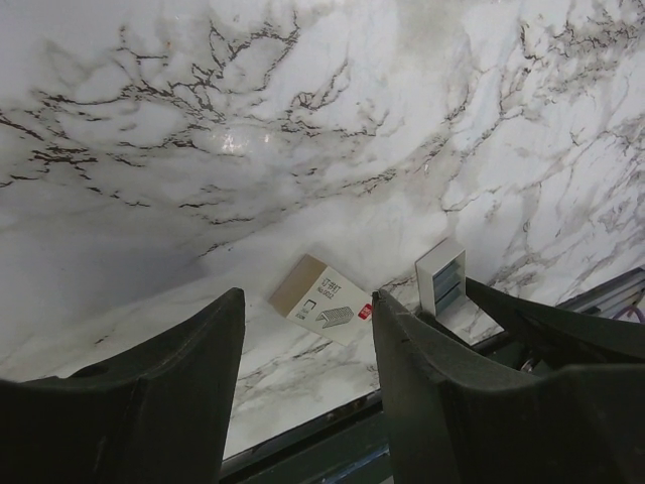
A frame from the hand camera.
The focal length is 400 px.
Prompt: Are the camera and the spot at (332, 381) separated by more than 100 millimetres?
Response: Yes

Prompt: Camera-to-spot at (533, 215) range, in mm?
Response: 303 millimetres

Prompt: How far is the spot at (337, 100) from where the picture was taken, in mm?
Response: 153 millimetres

